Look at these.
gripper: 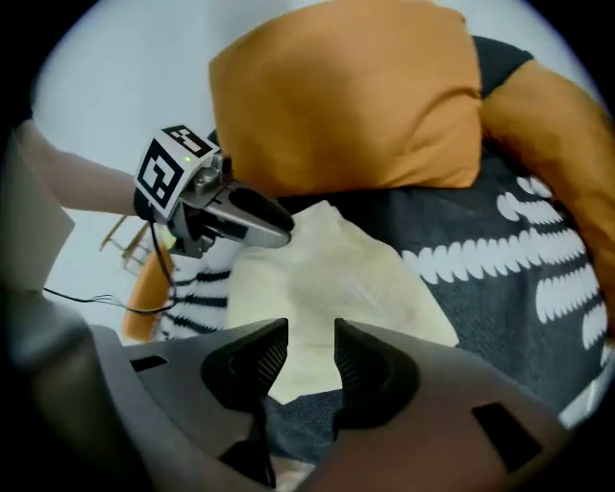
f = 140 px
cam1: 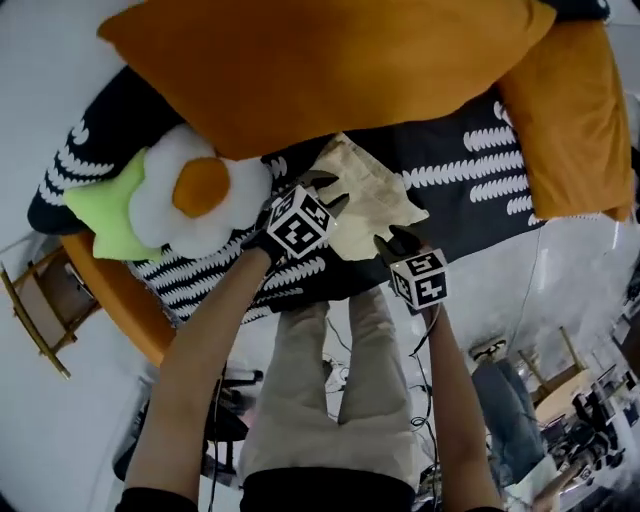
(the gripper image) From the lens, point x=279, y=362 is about 8.3 centimeters away.
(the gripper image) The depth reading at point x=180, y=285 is 41.8 centimeters.
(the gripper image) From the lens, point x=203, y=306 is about 28.8 centimeters away.
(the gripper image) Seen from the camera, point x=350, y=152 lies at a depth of 18.5 centimeters.
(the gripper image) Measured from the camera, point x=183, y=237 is 14.0 centimeters away.
